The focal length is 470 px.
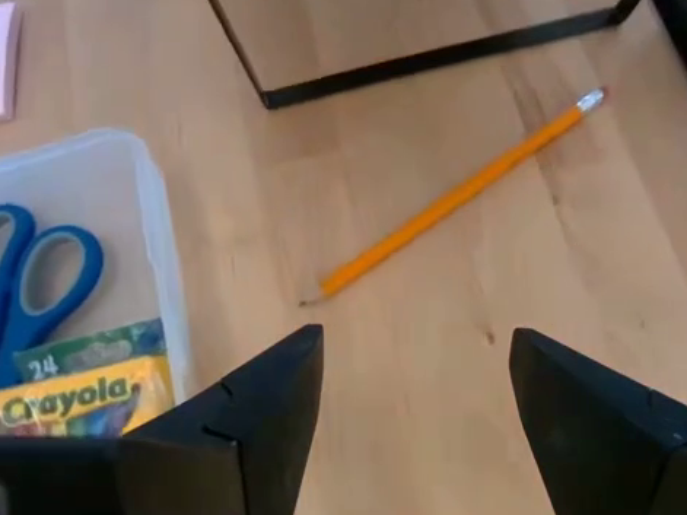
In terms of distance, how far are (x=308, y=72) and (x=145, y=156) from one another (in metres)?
0.099

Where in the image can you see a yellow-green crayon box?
(83,390)

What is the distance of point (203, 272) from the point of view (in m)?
0.241

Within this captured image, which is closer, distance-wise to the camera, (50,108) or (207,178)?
(207,178)

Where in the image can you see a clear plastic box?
[152,202]

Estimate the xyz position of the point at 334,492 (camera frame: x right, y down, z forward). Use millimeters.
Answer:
(-4, 105, 209)

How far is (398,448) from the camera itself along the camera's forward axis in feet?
0.690

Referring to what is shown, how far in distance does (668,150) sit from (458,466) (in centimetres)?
19.0

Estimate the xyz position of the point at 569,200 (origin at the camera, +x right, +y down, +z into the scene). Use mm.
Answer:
(114, -29, 232)

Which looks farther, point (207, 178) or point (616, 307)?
point (207, 178)

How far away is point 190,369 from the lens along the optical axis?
0.726 ft

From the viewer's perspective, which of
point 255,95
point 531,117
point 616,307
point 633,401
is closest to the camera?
point 633,401

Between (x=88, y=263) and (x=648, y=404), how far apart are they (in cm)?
23.8

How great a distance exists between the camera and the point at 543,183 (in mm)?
235

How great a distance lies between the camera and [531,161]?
239 millimetres

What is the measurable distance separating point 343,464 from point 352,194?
0.130 meters

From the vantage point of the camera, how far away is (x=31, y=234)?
24.5 centimetres

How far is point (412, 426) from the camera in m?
0.212

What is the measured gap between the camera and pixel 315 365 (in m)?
0.095
